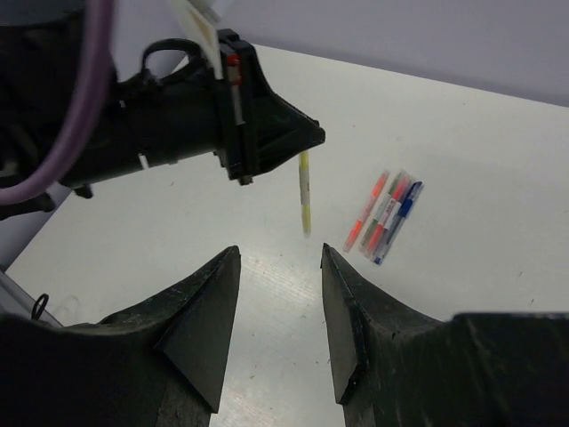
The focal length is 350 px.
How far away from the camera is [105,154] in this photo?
0.726 feet

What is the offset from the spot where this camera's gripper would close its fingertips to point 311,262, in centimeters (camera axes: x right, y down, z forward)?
(3.6, 6.0, 38.8)

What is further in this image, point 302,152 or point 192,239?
point 192,239

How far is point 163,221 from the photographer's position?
645 mm

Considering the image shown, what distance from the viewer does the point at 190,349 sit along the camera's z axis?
81 millimetres

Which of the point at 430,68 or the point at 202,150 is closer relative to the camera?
the point at 202,150

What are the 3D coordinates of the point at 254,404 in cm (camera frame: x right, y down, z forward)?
(-5.0, 25.9, 46.7)

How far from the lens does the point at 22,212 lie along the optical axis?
21.9 centimetres

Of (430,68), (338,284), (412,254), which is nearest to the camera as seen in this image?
(338,284)

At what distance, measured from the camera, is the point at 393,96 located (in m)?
0.643

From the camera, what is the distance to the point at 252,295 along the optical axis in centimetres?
53.7

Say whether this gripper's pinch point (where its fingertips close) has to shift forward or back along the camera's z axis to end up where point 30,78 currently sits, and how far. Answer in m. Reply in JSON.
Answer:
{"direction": "forward", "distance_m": 0.021}

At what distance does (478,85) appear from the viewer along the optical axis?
2.006 feet

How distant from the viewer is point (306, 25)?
70.1 cm

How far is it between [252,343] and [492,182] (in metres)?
0.429

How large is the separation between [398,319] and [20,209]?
9.48 inches

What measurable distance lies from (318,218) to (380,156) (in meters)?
0.151

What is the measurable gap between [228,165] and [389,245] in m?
0.331

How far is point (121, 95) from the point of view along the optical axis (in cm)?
20.6

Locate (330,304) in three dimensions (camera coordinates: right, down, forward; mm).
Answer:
(13, 31, 116)

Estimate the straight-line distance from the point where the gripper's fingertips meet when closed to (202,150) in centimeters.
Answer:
14.0

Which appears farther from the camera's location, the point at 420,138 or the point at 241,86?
the point at 420,138

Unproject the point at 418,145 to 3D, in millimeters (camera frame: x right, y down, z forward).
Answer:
(213, -111, 584)

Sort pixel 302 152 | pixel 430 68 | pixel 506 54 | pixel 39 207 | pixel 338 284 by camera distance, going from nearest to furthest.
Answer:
pixel 338 284, pixel 39 207, pixel 302 152, pixel 506 54, pixel 430 68

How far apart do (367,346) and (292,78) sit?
0.738m

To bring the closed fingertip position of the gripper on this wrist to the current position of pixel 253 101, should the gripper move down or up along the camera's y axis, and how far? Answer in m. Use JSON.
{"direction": "up", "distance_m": 0.099}

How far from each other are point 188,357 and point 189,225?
1.866 ft
